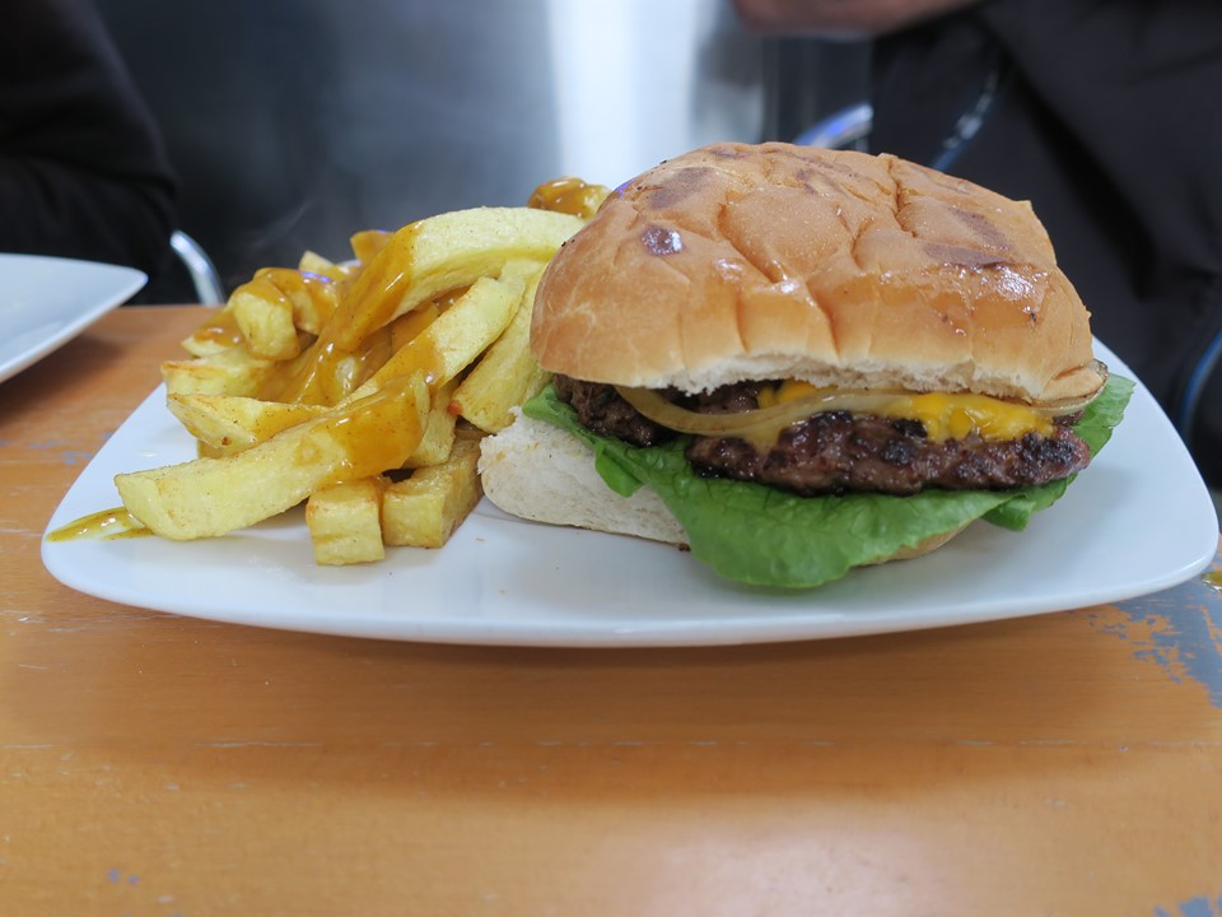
Operator: Tell me how far into the scene the melted cheese slice near (936, 413) sits, measured from the camera. Use centimeters.
Robot: It's roughly 26.9 cm from the lens.
Operator: If I'm looking through this camera, how far away is the beef patty near (838, 448)? Use centimeters.
Robot: Maybe 26.8 cm.
Operator: How far into the scene is the bottom bun near (579, 489), counting from the camera? Use centimeters.
Robot: About 29.1 cm.
Operator: distance camera the burger near (801, 367)
Use centimeters.
Robot: The burger near (801, 367) sits about 26.7 cm away.
Operator: Please report the distance between the lens and the toasted top bun near (816, 280). Use centimeters.
Robot: Around 26.3 cm.
Operator: Let me know the depth of the surface at (918, 763). Use centimeters.
Robot: Its depth is about 24.2 cm.
Operator: Depth estimate for the surface at (52, 753), please. Use centimeters.
Robot: It's roughly 25.0 cm from the lens.
